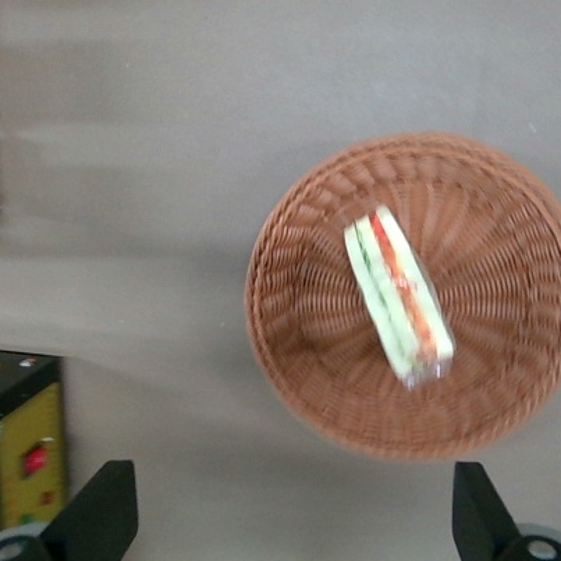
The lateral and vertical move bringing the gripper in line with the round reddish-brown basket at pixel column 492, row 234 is 15.3 centimetres right and 5.3 centimetres up.
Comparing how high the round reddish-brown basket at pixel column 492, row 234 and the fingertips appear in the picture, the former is higher.
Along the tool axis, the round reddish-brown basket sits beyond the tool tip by 34.2 centimetres.
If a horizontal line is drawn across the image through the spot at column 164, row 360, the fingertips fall below it.
